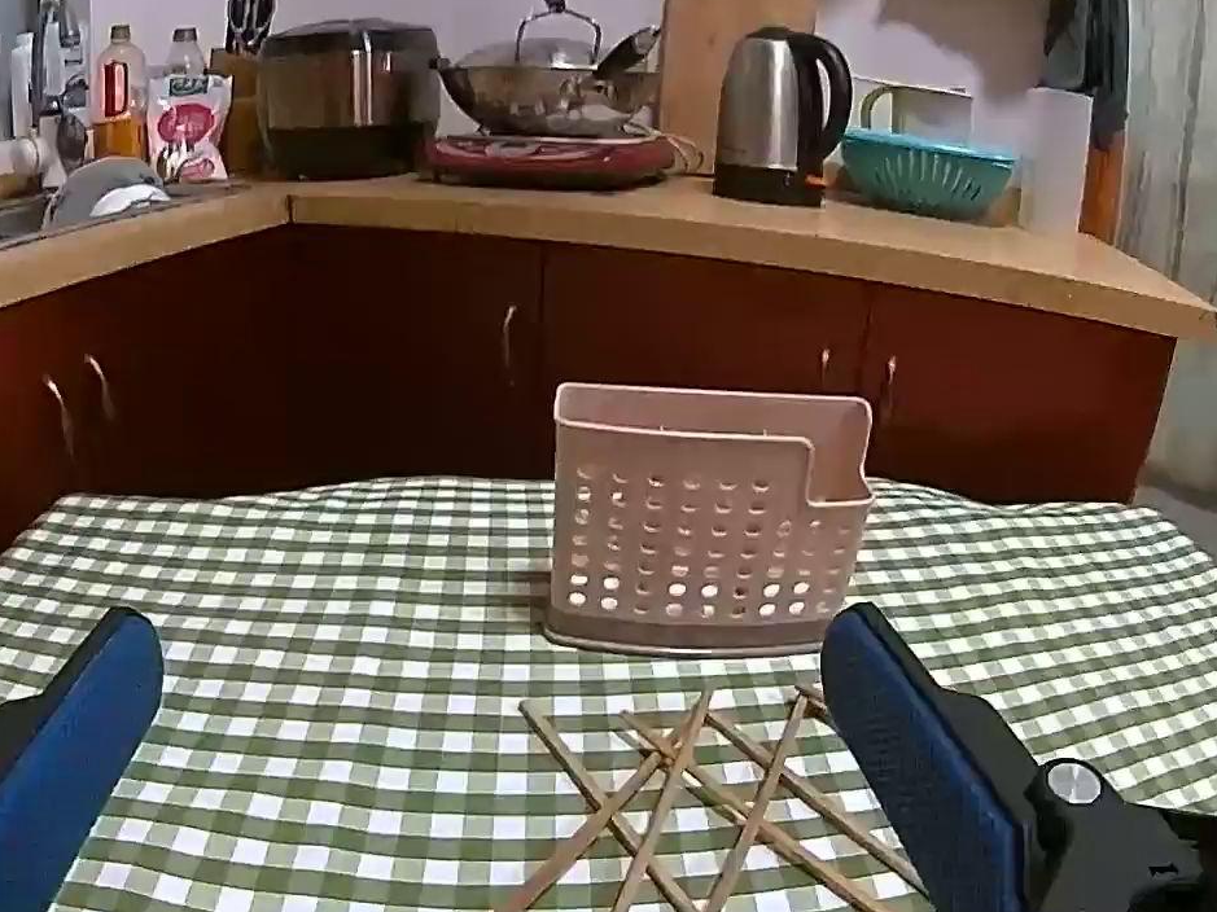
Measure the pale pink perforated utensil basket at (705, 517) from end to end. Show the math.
Real size: about 15.6 cm
Endpoints: (704, 652), (715, 391)
Size in the image = sqrt((715 - 704)^2 + (652 - 391)^2) = 261 px
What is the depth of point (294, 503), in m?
0.624
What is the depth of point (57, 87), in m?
1.108
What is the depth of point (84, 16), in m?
1.232
